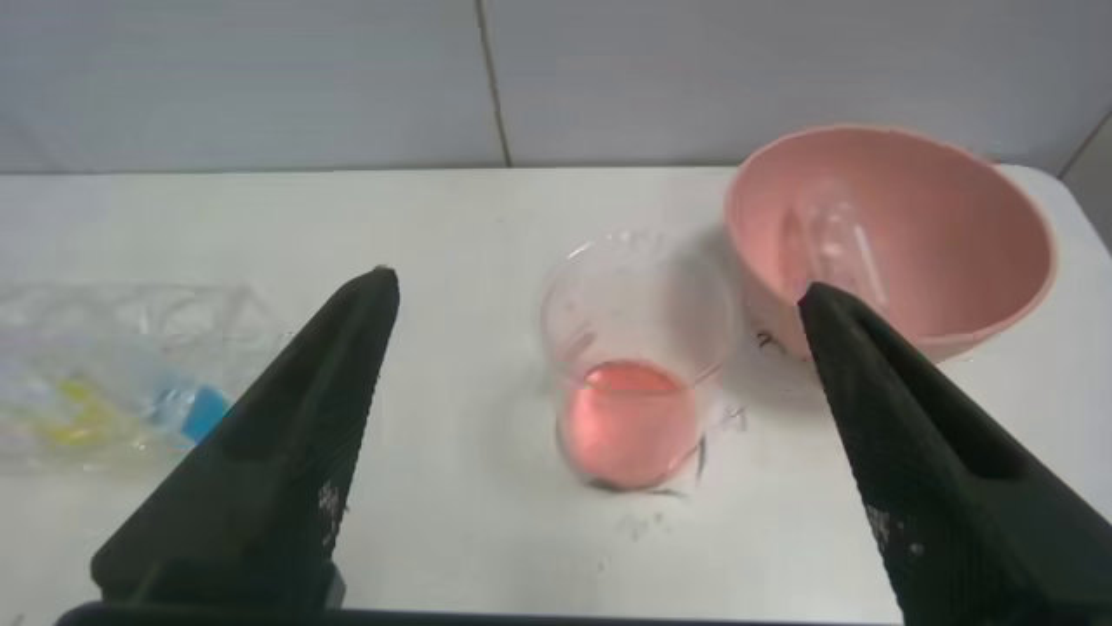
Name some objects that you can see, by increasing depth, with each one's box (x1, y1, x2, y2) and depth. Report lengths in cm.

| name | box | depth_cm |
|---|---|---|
| clear plastic bag | [0, 285, 287, 473] | 29.3 |
| pink bowl | [726, 127, 1056, 360] | 30.8 |
| clear plastic cup | [540, 231, 735, 490] | 34.1 |

